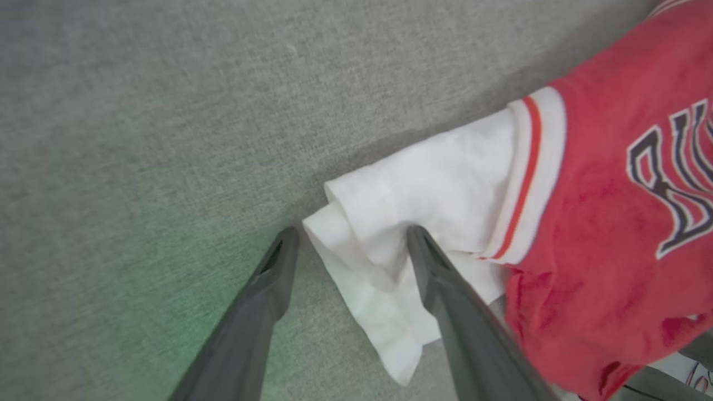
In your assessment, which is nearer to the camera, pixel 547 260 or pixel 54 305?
pixel 54 305

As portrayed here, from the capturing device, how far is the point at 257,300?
0.229 ft

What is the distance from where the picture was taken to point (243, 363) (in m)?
0.06

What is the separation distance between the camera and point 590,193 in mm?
121

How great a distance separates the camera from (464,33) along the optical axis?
109 millimetres

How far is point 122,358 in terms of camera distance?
0.09 m

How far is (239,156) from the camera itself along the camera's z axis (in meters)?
0.09

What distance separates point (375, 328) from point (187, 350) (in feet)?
0.23

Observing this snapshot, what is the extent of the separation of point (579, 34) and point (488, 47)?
60 mm

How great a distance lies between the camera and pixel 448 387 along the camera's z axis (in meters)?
0.14

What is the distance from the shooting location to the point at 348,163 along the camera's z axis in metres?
0.10

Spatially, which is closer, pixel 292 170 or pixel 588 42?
pixel 292 170

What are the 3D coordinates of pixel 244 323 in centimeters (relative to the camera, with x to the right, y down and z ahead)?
(-2.7, 2.6, 6.4)

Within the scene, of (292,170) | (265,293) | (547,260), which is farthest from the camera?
(547,260)

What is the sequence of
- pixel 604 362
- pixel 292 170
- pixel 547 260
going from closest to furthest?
pixel 292 170 < pixel 547 260 < pixel 604 362

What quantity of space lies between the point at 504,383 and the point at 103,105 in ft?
0.42

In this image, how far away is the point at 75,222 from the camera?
7.8 cm

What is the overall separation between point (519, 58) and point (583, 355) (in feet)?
0.53

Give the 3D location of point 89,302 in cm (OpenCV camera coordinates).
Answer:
(-8.5, 2.8, 8.3)

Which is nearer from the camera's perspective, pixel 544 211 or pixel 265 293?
pixel 265 293

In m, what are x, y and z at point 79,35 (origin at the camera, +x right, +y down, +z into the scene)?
(-0.080, -0.052, 0.073)

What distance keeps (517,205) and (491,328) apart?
5.7 cm

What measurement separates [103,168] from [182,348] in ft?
0.21
